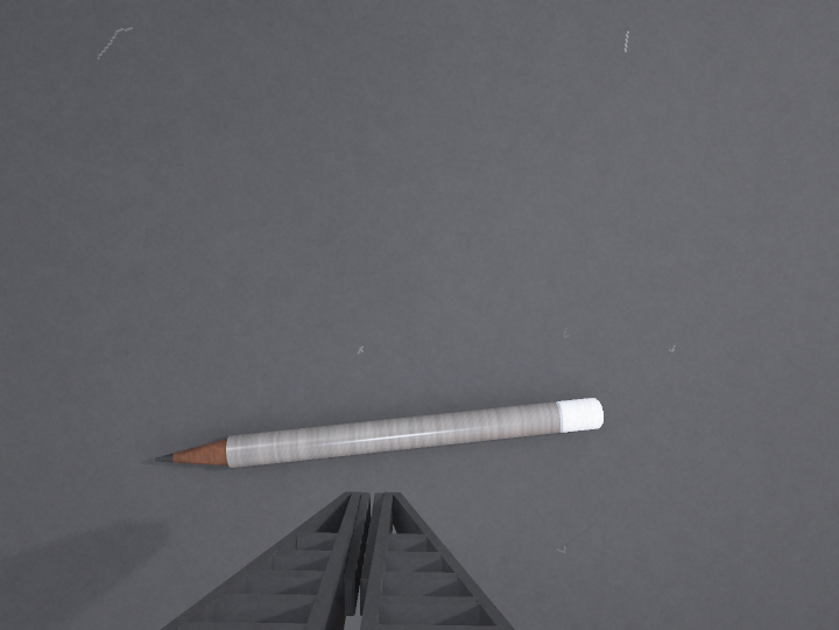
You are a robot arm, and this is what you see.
Question: Left/right offset of the pen with respect to the end effector? Give it in centimeters.
Answer: right 0.3 centimetres

Question: How far does the hand have to reach forward to get level with the pen? Give it in centimeters.
Answer: approximately 5.7 centimetres

Question: Is the tool tip closer to pixel 783,76 or pixel 383,376?
Answer: pixel 383,376

Question: Do you know how far the fingertips are from pixel 372,338? Give it in centimeters.
Answer: approximately 7.3 centimetres

